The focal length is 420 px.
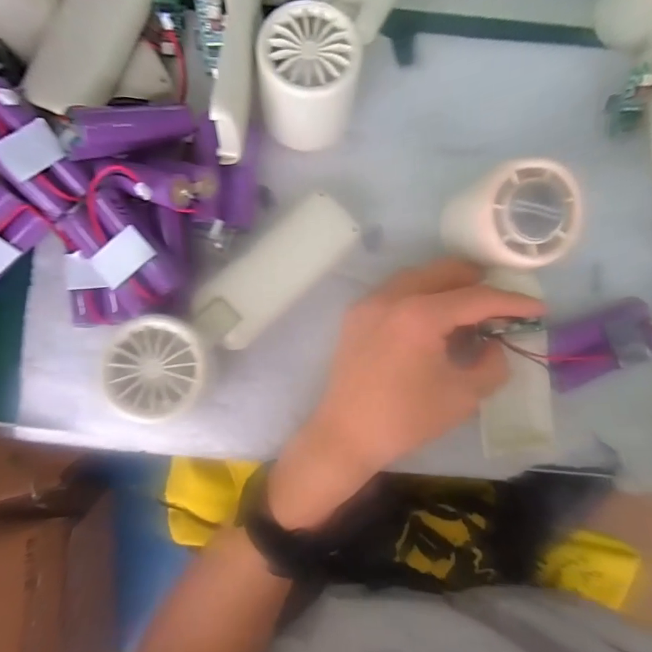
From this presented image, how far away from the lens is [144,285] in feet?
0.749

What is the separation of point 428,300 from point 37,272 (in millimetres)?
233

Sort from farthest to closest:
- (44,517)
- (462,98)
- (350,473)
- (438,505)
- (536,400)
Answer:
(44,517), (438,505), (462,98), (536,400), (350,473)

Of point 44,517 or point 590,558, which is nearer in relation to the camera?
point 590,558

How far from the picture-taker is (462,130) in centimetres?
28.8

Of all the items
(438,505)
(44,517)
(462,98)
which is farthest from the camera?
(44,517)

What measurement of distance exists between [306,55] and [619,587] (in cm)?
44.2

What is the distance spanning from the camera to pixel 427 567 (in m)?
0.310

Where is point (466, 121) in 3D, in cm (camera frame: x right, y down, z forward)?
(9.1, -13.4, 28.9)

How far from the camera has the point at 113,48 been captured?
238 millimetres

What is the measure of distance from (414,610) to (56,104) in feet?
1.191

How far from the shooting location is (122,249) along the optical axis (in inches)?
8.70

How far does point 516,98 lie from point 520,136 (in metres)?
0.026

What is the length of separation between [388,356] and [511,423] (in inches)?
4.09

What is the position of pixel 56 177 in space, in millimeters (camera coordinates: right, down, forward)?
(-151, -83, 230)

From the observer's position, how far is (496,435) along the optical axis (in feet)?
0.855

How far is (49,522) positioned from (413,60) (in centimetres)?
81.4

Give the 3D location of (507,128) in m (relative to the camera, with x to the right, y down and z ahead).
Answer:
(0.118, -0.129, 0.290)

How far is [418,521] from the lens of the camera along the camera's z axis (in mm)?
323

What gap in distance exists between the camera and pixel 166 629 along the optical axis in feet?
0.802

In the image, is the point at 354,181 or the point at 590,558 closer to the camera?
the point at 354,181

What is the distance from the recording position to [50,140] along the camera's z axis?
223mm

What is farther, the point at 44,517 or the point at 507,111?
the point at 44,517
